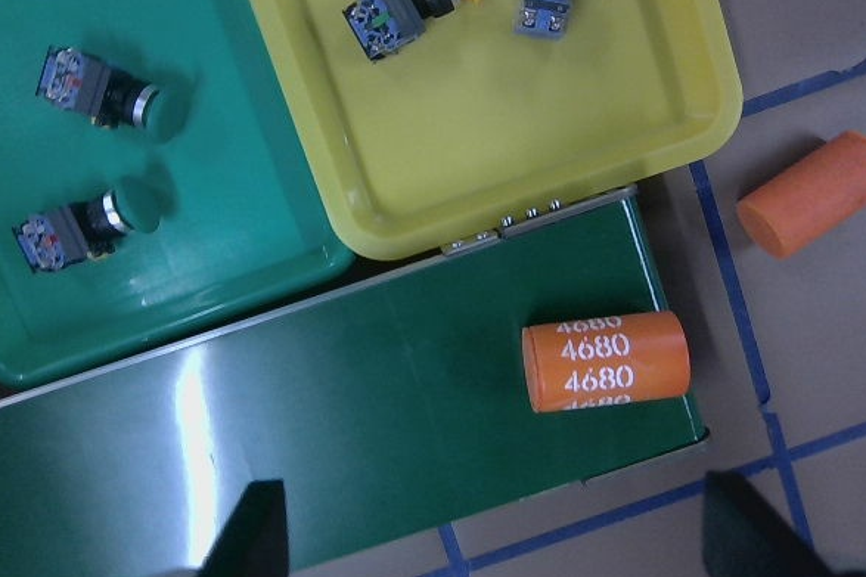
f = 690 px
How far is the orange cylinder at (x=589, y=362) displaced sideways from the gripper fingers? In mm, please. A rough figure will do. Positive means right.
66
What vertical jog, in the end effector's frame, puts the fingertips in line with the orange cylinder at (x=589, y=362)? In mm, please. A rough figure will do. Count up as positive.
-26
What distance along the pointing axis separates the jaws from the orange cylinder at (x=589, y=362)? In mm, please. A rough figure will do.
197
